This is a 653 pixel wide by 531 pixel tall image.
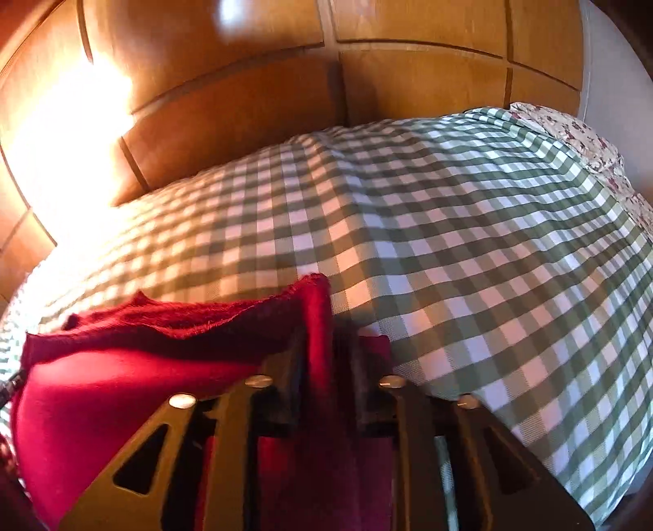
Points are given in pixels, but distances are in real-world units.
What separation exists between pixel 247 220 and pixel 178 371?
142 millimetres

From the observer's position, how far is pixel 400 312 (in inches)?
5.41

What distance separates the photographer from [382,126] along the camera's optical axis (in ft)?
1.002

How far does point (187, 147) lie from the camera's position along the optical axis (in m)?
0.348

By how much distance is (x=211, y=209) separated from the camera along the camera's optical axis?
232mm

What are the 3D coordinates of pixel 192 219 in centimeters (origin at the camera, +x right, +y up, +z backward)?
(-13.7, 5.5, -22.8)

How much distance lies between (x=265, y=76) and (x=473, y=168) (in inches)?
12.82

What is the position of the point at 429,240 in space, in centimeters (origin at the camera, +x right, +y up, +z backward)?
(7.7, 2.4, -17.6)

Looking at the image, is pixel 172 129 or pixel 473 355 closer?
pixel 473 355

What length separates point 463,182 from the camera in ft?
0.709

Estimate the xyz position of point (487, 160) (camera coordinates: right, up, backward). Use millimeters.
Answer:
(197, 137, -237)

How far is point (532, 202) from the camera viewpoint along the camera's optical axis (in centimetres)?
19.0

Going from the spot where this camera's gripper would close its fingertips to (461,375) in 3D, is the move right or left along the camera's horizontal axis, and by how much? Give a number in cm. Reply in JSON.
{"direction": "right", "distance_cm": 6.8}

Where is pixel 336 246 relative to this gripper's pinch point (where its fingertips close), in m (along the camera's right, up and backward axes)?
(0.006, 0.055, -0.048)

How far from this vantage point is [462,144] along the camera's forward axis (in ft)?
0.853

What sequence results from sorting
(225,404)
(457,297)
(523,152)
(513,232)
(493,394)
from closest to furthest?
(225,404) < (493,394) < (457,297) < (513,232) < (523,152)

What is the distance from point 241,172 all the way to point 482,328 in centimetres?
28.6

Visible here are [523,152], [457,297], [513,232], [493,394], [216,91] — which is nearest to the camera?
[493,394]

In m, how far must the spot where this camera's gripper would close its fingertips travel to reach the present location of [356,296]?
0.034

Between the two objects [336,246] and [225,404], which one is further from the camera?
[336,246]

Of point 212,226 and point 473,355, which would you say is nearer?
point 473,355

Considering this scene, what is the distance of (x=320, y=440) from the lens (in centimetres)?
8.4

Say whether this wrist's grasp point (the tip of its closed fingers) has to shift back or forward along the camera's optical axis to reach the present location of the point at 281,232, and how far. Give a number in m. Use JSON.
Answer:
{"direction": "forward", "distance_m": 0.069}

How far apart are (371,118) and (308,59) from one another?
154mm

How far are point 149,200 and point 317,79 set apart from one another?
324mm

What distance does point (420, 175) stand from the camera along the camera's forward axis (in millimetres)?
229

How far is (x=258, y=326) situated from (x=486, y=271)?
0.151m
